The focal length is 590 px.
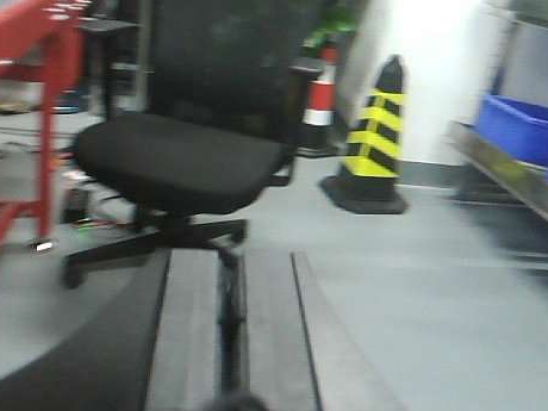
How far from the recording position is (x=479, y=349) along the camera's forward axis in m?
1.686

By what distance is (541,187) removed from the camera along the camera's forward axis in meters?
1.983

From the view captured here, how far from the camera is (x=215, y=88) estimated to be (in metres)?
1.649

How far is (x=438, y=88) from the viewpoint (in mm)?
2478

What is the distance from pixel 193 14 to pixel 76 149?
0.537 metres

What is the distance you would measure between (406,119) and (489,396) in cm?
129.6

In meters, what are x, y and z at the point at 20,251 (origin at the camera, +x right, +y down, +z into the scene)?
(-0.750, 0.139, 1.701)

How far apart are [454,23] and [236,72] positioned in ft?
3.814

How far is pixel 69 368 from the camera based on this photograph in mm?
81

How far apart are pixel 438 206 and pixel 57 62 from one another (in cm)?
165.7

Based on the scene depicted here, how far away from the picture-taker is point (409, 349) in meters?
1.628

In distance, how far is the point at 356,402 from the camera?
0.272 feet

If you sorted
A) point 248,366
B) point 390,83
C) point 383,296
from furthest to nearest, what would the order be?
point 390,83, point 383,296, point 248,366

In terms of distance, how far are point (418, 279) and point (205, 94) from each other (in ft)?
2.993

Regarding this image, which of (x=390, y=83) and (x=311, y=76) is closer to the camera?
(x=311, y=76)

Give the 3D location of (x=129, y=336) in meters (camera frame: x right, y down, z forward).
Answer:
(-0.022, 0.020, 0.091)

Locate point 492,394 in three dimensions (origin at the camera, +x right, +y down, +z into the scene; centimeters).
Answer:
(52.4, 45.5, 152.7)

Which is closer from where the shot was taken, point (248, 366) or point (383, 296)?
point (248, 366)

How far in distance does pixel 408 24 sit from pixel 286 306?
2.451 m

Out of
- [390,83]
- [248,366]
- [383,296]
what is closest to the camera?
[248,366]

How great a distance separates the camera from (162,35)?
164.6 cm

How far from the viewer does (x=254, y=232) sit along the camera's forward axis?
6.756 feet

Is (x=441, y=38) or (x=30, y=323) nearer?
(x=30, y=323)
